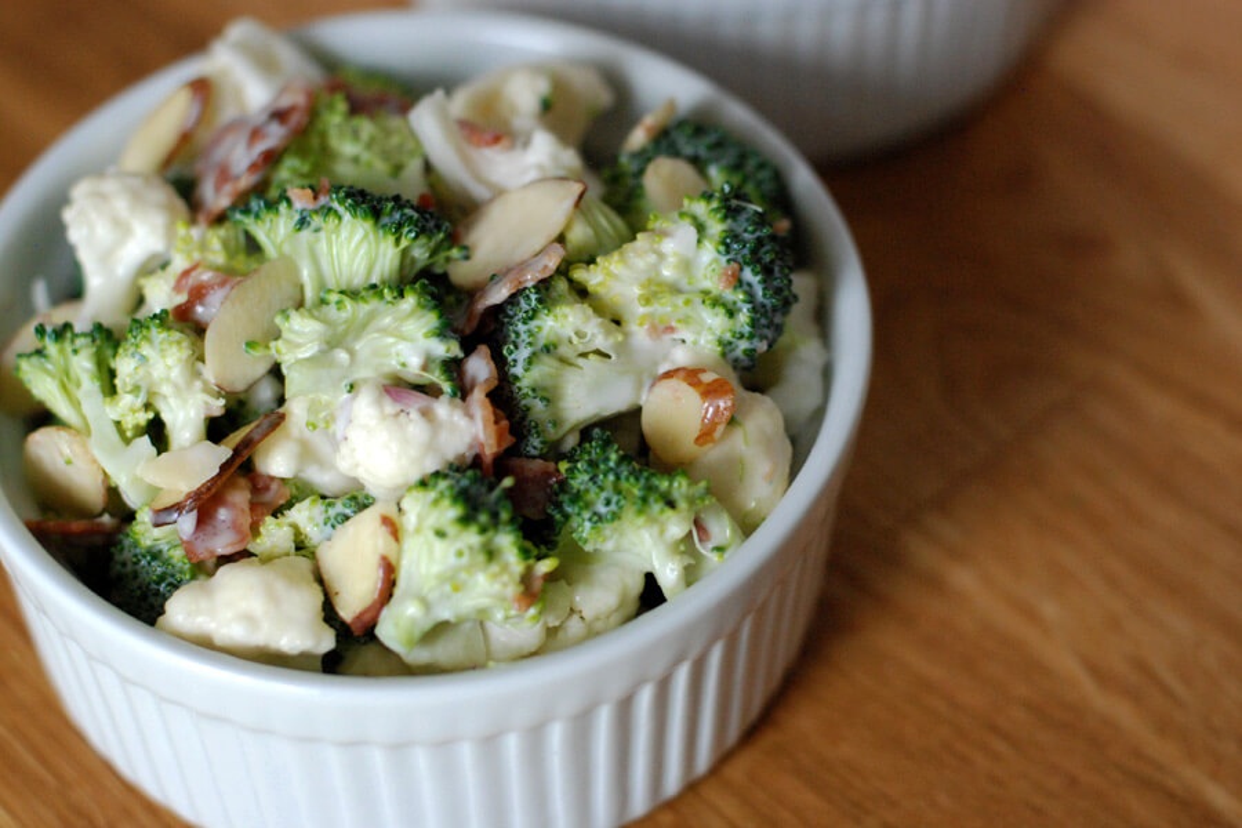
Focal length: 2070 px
[request] depth check: the surface at (1119, 356) vs the sliced almond located at (514, 228), which is farther
[reply] The surface at (1119, 356) is more distant.
[request] How far would I have to move to get from the salad in bowl located at (413, 362) to the bacon piece located at (249, 151) in a straight line? No need to be exact.
[reply] Around 5 cm.
[request] Work out how far the salad in bowl located at (413, 362) is from the camera's viewpoint. No need to be exact.
[reply] Roughly 26 cm.
[request] In this image, is the cauliflower floret located at (255, 613) over 60 cm away from the camera? (yes/no)
[reply] no
[request] Need depth of the broccoli floret located at (351, 239) from the camera. No need to be exact.
[reply] The camera is 27 cm from the broccoli floret located at (351, 239).
[request] I'd like the distance from the camera to the bacon piece located at (249, 151). No need to be exact.
[reply] Roughly 30 cm.
[request] i need the depth for the surface at (1166, 137)
No need to be exact.
[reply] 39 cm or so.
[request] Straight-line distance, the sliced almond located at (514, 228) to the broccoli floret located at (351, 239)? No need to be exact.
[reply] It's about 2 cm.
